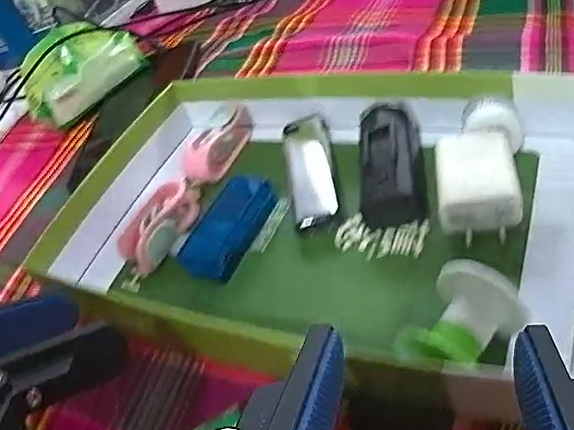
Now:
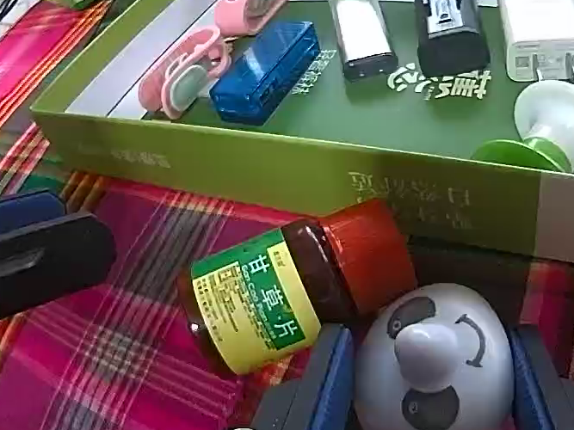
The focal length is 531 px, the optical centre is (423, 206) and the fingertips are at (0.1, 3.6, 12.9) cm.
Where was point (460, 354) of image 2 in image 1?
out of view
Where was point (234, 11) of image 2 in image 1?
[198, 162]
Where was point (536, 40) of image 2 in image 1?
[466, 200]
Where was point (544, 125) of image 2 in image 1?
[456, 308]
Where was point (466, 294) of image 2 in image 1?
out of view
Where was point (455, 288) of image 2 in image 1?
out of view
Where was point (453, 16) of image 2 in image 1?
[391, 175]
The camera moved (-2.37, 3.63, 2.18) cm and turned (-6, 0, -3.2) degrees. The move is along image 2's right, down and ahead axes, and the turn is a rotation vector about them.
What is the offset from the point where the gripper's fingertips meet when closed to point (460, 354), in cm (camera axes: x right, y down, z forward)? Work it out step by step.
Match in image 1: out of view, so can't triangulate
Estimated depth ≈ 10.6 cm
Right of the camera = (x − centre x) × depth / focal length = (460 − 423) × 10.6 / 531 = 0.7 cm
Down from the camera = (y − centre y) × depth / focal length = (354 − 206) × 10.6 / 531 = 3.0 cm
From the fingertips = (right, down, depth) − fingertips = (0.7, 3.0, 10.6) − (0.1, 3.6, 12.9) = (0.6, -0.6, -2.3) cm
Would the fingertips close on that exact spot? maybe
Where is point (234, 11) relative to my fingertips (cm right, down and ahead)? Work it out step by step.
Match in image 1: (198, 162)
Lens distortion: too large to triangulate
Estimated depth ≈ 22.7 cm
Right of the camera ≈ -8.9 cm
Down from the camera ≈ -9.2 cm
From the fingertips = (right, down, depth) − fingertips = (-8.9, -9.2, 22.7) − (0.1, 3.6, 12.9) = (-9.0, -12.8, 9.8) cm
Would the fingertips close on that exact spot? no
